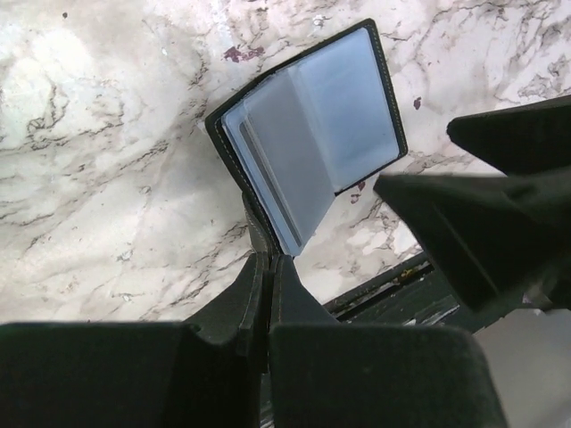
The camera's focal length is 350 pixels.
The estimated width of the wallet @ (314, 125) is 4.0in.
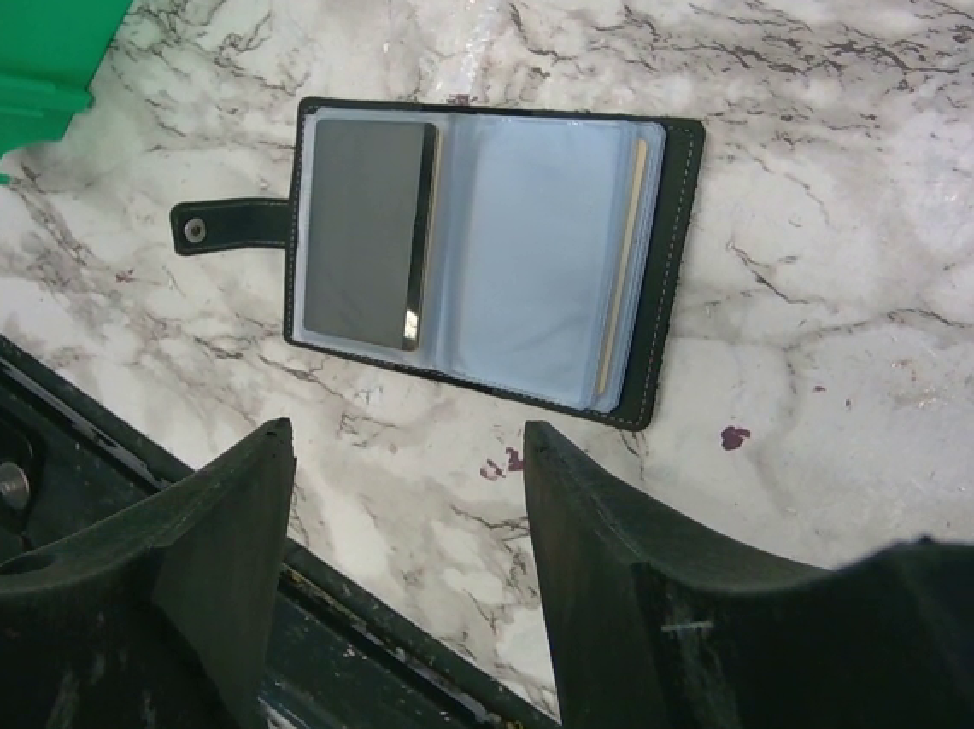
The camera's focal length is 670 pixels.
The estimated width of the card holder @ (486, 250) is 4.0in.
